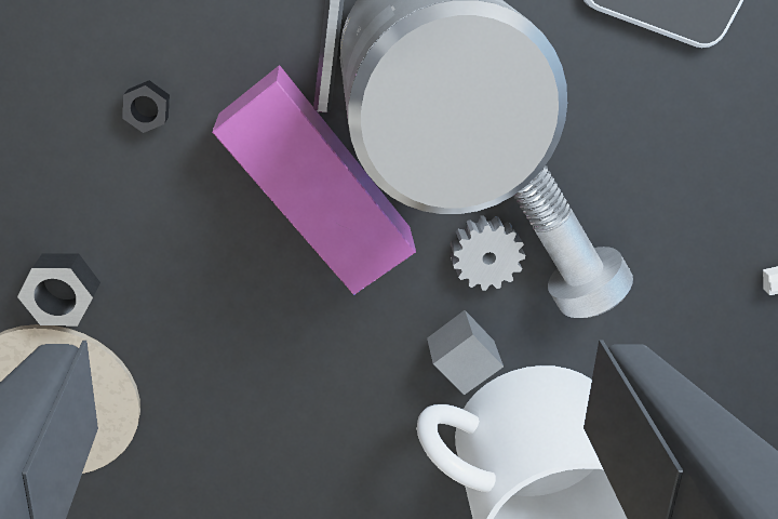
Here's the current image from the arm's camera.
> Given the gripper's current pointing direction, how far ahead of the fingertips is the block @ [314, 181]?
25.1 centimetres
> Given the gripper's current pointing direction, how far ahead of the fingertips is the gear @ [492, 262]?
26.9 centimetres
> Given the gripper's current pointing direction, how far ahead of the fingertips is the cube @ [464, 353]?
25.5 centimetres
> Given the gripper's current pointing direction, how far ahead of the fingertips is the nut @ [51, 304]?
27.4 centimetres
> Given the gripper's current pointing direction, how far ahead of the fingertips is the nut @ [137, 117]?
27.6 centimetres
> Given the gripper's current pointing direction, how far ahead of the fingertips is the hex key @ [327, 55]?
27.4 centimetres
